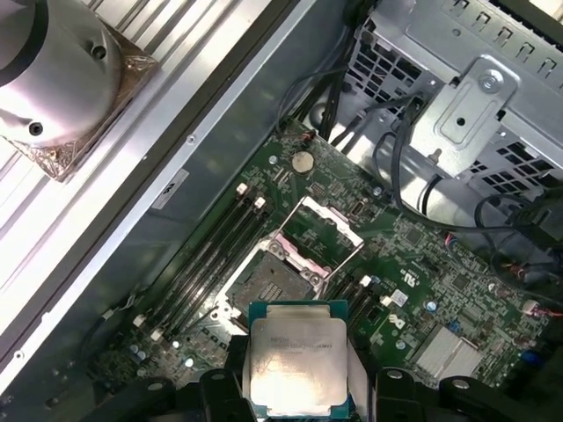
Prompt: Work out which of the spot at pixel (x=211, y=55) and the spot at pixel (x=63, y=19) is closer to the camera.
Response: I'd say the spot at pixel (x=63, y=19).

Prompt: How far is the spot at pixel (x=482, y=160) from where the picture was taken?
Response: Somewhere near 30.0 cm.

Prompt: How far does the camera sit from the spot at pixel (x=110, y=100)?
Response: Its depth is about 34.3 cm.

